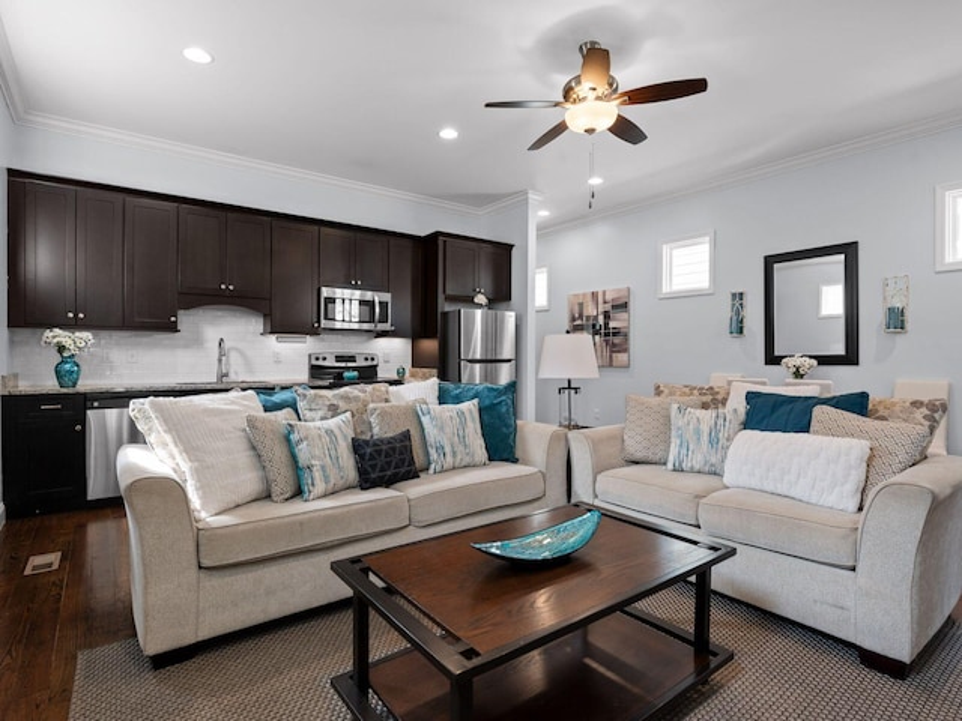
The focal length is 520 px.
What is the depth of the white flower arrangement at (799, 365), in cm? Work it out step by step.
Opposite edges: (780, 365), (817, 365)
True span ≈ 31.3 cm
Apparent span = 817 - 780 = 37 px
Distance = focal length * true span / apparent span = 520 * 31.3 / 37 = 439.9 cm
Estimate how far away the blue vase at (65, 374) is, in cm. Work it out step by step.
Opposite edges: (67, 355), (67, 388)
True span ≈ 24.5 cm
Apparent span = 388 - 355 = 33 px
Distance = focal length * true span / apparent span = 520 * 24.5 / 33 = 386.1 cm
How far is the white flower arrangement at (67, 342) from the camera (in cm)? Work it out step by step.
Opposite edges: (41, 338), (93, 344)
True span ≈ 38.2 cm
Apparent span = sqrt((93 - 41)^2 + (344 - 338)^2) = 52 px
Distance = focal length * true span / apparent span = 520 * 38.2 / 52 = 382.0 cm
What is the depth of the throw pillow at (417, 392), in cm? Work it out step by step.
Opposite edges: (388, 390), (438, 392)
True span ≈ 31.3 cm
Apparent span = sqrt((438 - 388)^2 + (392 - 390)^2) = 50 px
Distance = focal length * true span / apparent span = 520 * 31.3 / 50 = 325.5 cm
